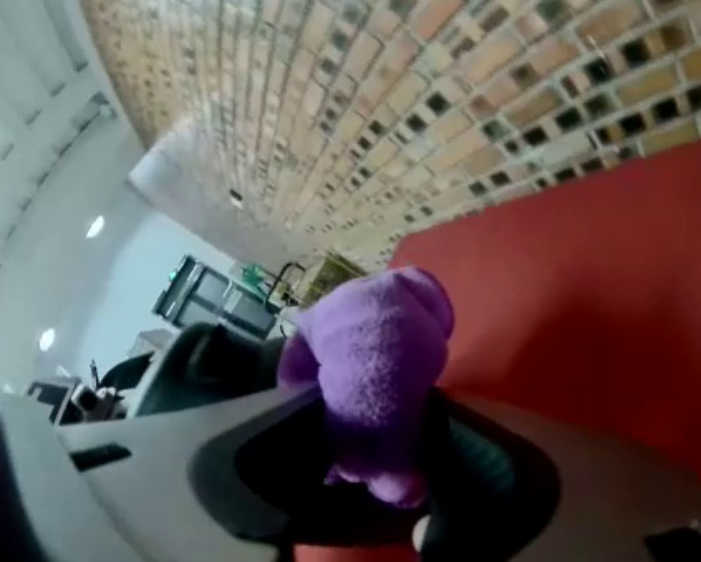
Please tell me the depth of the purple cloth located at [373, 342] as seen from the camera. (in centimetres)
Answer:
8.6 centimetres.
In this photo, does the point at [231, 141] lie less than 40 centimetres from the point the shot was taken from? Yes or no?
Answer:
No.
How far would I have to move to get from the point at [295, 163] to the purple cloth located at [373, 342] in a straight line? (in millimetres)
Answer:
971 millimetres.
